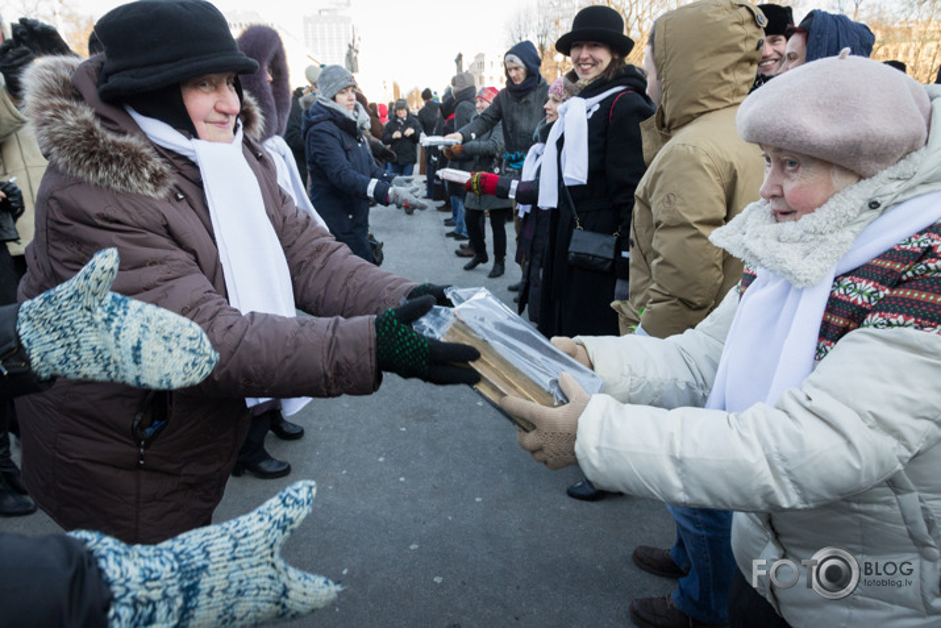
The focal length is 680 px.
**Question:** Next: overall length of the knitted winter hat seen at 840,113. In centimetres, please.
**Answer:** 24.1 centimetres

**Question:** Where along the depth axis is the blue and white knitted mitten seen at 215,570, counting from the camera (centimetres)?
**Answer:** 68.7 centimetres

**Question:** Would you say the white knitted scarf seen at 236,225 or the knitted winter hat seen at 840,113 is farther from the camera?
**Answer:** the white knitted scarf

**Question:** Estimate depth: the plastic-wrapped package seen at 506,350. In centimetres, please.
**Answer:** 106.1 centimetres

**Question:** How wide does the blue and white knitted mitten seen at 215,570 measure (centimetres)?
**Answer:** 10.1 centimetres

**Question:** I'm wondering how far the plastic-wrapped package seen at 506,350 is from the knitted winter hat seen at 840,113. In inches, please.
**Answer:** 21.8 inches

